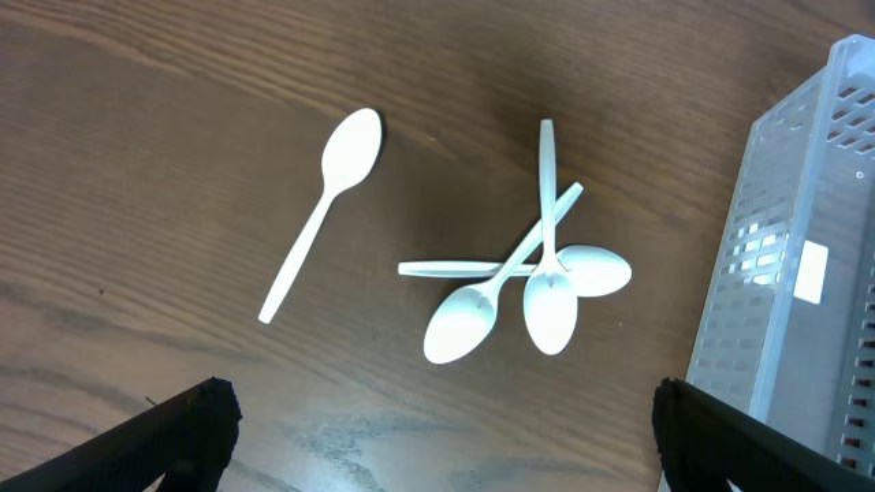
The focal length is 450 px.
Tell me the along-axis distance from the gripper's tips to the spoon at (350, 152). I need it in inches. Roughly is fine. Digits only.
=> 10
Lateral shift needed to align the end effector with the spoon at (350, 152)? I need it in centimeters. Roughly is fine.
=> 7 left
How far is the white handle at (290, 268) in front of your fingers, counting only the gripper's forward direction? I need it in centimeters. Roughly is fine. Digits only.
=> 21
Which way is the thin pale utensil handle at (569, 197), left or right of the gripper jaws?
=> right
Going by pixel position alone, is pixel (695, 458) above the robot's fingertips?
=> No.
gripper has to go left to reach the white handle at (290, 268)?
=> Yes.
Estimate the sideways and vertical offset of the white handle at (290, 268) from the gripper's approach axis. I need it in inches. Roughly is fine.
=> 4 left; 3 down
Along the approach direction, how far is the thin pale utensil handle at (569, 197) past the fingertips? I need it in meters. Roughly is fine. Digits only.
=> 0.24
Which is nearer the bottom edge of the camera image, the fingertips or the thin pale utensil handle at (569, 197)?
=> The fingertips.
